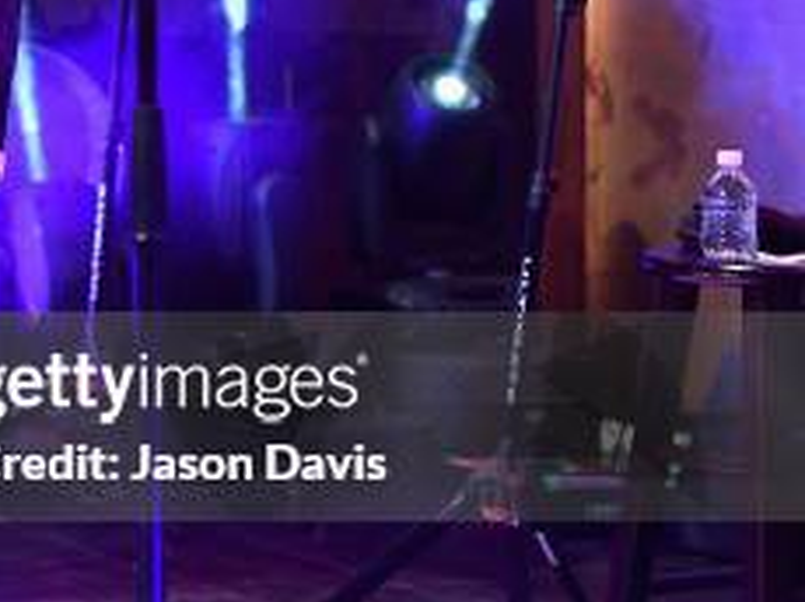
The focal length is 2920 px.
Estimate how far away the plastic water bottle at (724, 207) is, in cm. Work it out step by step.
Endpoints: (728, 148), (728, 266)
Real size ≈ 15.8 cm
Size in pixels = 266 - 148 = 118 px
Distance from the camera = focal length * real size / size in pixels = 2920 * 15.8 / 118 = 391.0 cm
